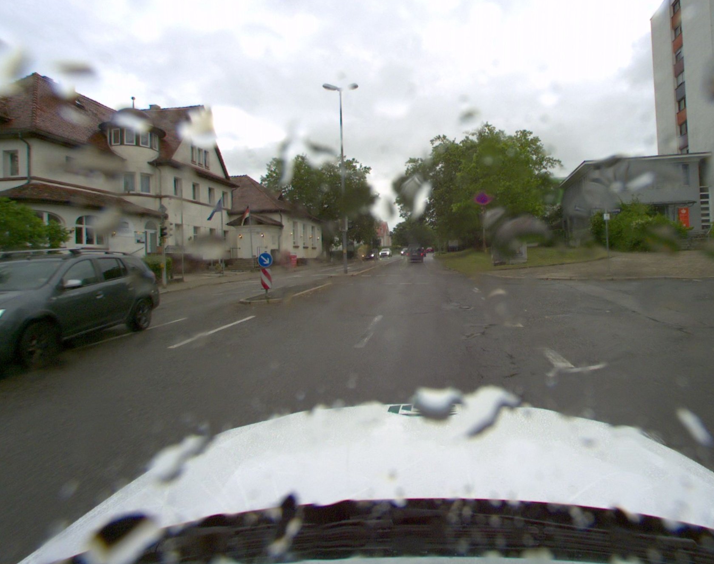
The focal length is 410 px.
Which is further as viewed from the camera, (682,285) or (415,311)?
(682,285)

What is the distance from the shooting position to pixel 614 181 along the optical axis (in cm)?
3601

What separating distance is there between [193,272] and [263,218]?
7762 millimetres

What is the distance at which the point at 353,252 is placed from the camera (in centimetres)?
6736

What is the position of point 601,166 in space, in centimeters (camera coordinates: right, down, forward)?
(2371, -1093, 3617)

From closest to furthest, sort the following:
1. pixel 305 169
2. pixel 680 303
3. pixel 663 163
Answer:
1. pixel 680 303
2. pixel 663 163
3. pixel 305 169

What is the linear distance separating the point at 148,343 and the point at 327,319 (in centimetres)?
330

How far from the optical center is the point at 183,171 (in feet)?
110

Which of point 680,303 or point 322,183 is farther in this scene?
point 322,183

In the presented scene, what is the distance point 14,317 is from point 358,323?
5110 millimetres

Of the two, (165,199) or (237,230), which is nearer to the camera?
(165,199)

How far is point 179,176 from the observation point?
33.1 meters

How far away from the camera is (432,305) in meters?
10.6

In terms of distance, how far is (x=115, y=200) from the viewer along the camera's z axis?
96.4 ft

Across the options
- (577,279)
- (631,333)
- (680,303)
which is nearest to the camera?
(631,333)

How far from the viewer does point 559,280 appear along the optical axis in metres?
15.8

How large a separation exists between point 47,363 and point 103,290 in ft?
5.08

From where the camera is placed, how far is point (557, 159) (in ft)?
164

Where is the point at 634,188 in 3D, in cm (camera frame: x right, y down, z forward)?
(2650, -867, 3542)

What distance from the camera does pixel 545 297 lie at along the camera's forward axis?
1103 centimetres

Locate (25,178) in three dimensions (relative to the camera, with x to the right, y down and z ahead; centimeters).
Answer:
(-1764, -565, 2492)

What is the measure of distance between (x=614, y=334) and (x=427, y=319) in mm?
3633

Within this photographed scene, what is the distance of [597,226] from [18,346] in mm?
36173
